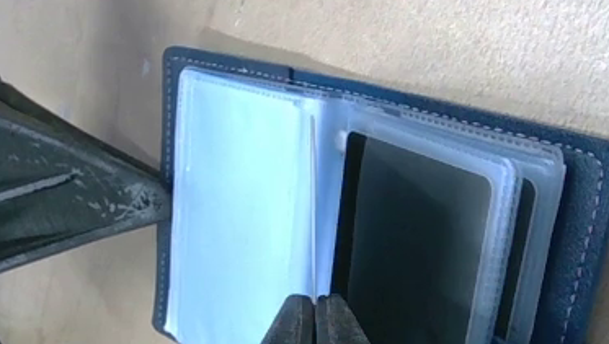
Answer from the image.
* **farther from camera (the point at <410, 88> vs the point at <56, 36>):** The point at <56, 36>
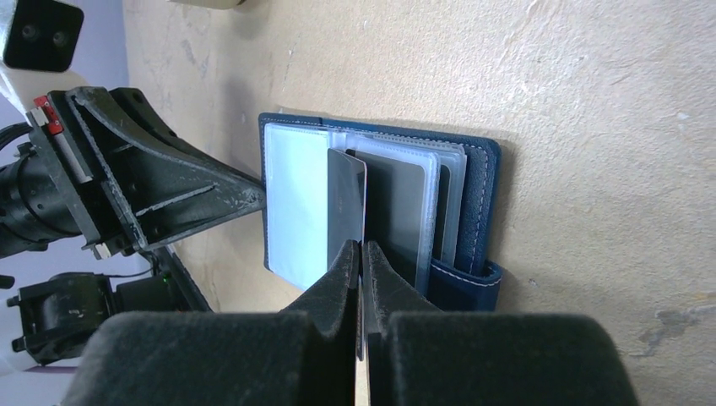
* **farther from camera (the point at <236, 156> vs the point at <607, 303>):** The point at <236, 156>
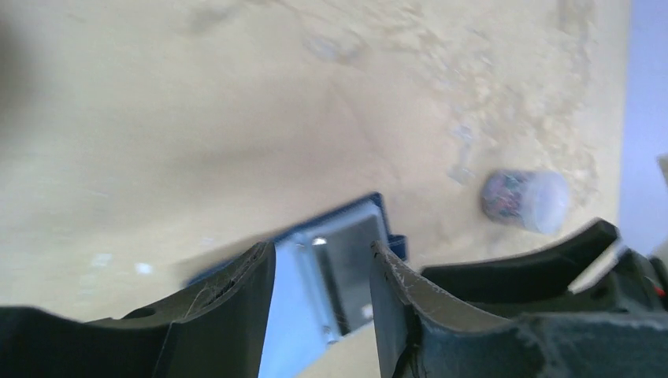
* **farther from camera (the point at <24, 219> vs the point at <240, 321>):** The point at <24, 219>
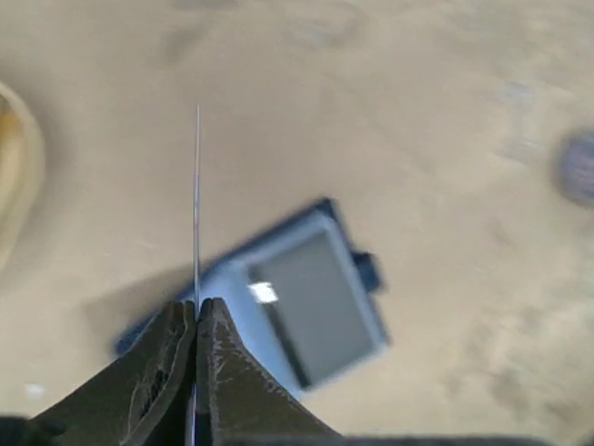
* **farther from camera (the point at <366, 98> vs the point at <519, 177>):** The point at <519, 177>
